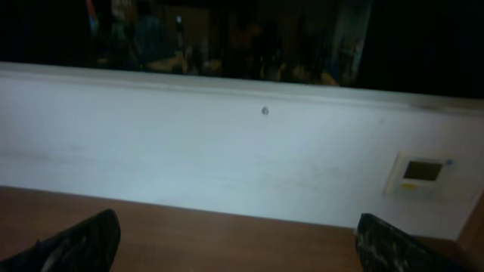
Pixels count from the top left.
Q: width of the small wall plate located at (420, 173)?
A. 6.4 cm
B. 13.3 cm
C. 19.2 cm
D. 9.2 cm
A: B. 13.3 cm
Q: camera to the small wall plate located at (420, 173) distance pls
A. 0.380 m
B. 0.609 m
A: B. 0.609 m
